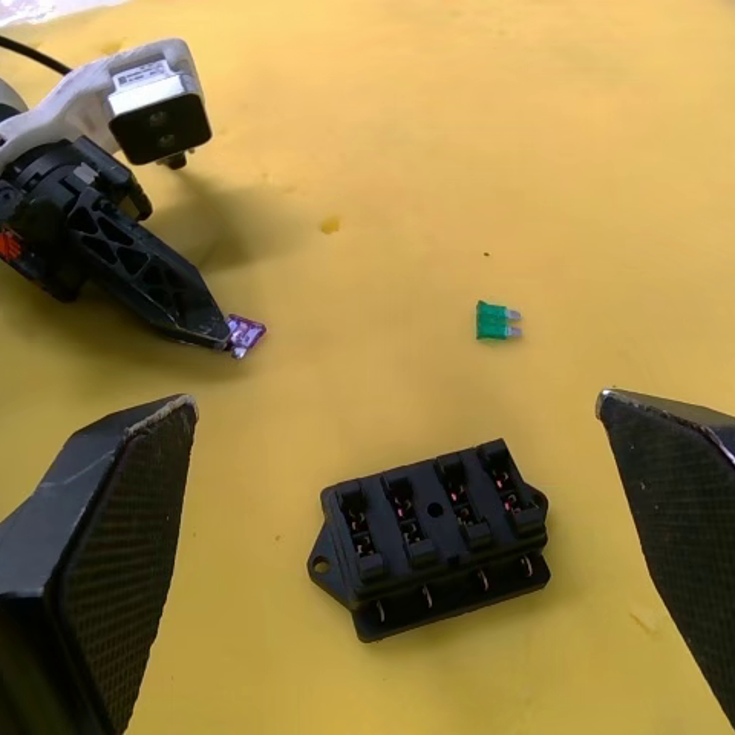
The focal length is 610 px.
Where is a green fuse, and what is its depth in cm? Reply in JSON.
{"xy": [493, 317], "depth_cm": 25.5}
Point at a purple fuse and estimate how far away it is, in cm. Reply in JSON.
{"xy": [245, 333], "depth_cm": 25.8}
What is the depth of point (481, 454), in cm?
19.6
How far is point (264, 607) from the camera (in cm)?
19.0
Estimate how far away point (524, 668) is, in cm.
17.6
